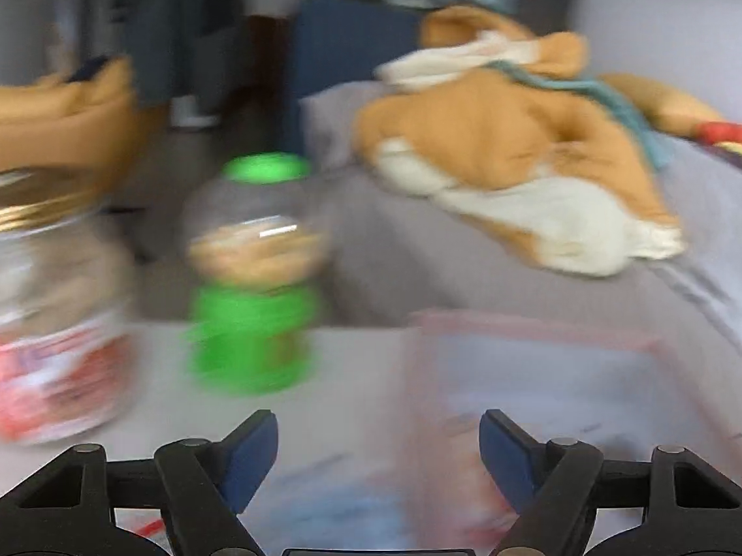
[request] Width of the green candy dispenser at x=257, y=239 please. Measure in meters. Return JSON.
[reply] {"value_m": 0.074}
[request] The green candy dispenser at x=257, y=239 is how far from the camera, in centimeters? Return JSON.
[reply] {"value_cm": 28.5}
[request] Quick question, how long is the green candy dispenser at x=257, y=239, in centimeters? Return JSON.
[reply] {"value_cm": 15.5}
